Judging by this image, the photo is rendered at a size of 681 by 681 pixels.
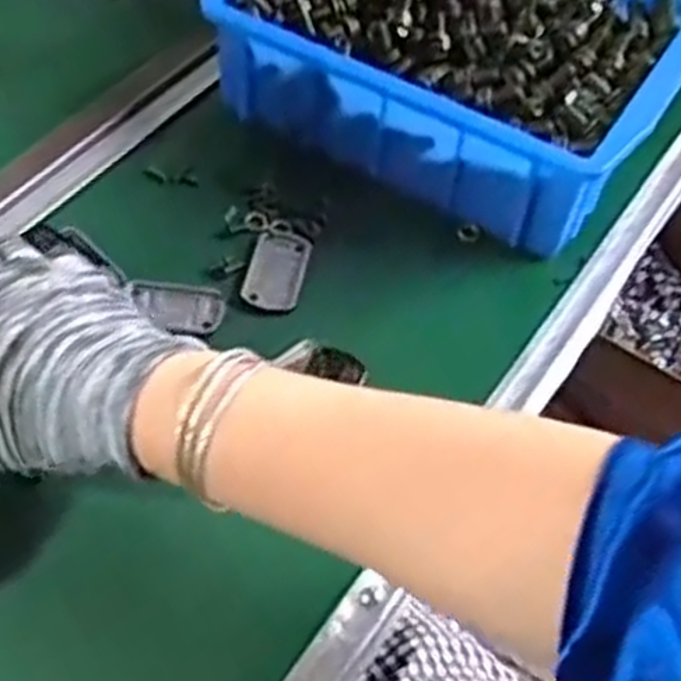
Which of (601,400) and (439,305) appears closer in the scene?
(439,305)

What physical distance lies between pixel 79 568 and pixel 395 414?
15.4 cm

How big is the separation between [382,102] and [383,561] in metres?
0.28

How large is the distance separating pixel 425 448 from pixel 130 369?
0.376 ft

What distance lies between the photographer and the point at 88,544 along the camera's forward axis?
427 millimetres

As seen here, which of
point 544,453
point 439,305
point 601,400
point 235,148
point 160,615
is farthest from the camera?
point 601,400

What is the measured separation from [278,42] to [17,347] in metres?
0.25

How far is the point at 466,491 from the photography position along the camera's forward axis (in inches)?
13.68

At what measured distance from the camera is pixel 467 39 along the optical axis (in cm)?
57.7

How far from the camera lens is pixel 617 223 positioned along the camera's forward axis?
0.58 metres

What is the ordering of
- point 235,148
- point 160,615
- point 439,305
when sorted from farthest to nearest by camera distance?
point 235,148
point 439,305
point 160,615

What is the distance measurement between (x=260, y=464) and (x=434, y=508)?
0.205 feet

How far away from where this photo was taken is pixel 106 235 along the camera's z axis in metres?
0.54

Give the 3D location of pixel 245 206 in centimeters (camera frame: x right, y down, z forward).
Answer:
(-5.2, -7.4, 56.6)

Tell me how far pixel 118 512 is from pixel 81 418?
6.6cm

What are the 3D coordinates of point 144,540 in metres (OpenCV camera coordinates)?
(-0.081, 0.083, 0.429)

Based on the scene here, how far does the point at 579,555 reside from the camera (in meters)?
0.31

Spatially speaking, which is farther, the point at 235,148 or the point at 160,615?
the point at 235,148

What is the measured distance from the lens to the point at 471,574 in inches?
13.67

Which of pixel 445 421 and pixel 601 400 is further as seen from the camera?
pixel 601 400

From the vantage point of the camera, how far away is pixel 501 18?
582 millimetres

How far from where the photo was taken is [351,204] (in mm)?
565

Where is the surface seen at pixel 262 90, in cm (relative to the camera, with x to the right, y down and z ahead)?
(-4.5, -14.3, 58.6)
